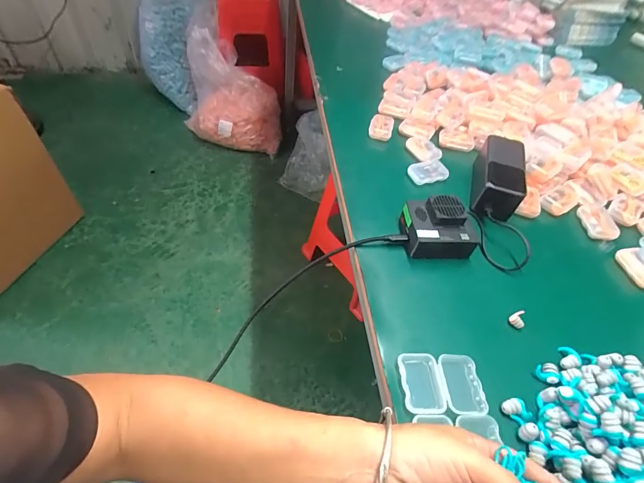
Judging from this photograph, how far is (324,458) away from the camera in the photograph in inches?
9.46

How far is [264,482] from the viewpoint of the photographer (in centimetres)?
24.2

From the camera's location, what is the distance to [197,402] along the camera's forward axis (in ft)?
0.85

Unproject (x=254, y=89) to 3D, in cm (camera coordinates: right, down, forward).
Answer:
(-31.4, -68.8, 163.3)

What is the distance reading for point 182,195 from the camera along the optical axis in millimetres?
1519

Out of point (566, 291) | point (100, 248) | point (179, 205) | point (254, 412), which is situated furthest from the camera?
point (179, 205)

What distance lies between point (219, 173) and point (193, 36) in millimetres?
684

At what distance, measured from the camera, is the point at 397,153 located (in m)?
0.59

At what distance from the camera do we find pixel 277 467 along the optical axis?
24.2cm

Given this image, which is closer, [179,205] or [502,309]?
[502,309]

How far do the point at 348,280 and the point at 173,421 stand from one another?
1014 mm

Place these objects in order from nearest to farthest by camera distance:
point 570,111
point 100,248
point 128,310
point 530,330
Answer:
point 530,330
point 570,111
point 128,310
point 100,248

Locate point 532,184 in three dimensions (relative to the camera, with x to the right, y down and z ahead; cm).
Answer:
(30.5, -8.2, 54.7)

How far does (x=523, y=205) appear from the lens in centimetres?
51.8

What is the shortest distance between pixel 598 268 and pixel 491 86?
0.37m

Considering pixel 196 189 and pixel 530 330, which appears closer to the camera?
pixel 530 330

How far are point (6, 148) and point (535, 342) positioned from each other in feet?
5.23

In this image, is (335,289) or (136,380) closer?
(136,380)

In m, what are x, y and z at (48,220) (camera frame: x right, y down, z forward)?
(-1.068, -0.081, 1.334)

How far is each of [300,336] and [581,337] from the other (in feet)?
2.76

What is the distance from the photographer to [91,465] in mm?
233

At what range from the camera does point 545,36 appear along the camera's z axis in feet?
2.96

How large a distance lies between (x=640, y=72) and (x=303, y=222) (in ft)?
3.41
